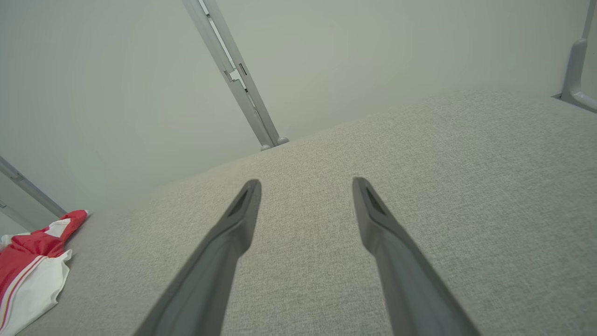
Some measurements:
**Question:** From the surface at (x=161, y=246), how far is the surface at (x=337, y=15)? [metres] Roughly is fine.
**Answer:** 0.66 metres

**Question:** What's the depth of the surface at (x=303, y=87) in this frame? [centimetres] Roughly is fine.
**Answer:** 71 centimetres

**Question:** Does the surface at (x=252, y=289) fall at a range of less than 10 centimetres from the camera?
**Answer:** no

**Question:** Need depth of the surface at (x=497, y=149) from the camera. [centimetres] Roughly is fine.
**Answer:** 25 centimetres

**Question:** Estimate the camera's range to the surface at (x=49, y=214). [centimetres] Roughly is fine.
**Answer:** 98 centimetres

